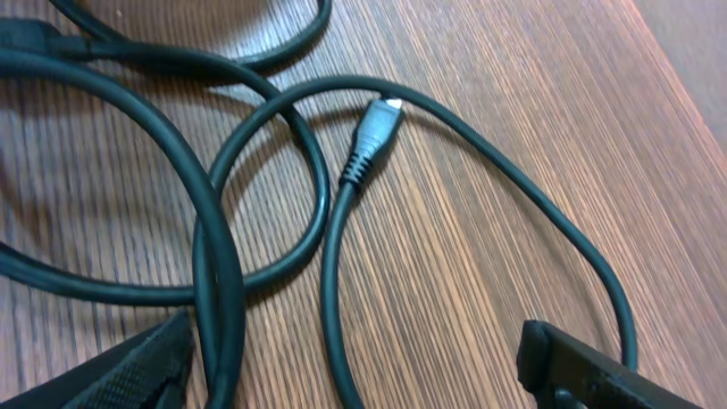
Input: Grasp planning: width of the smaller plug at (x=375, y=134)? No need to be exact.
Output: 15 mm.
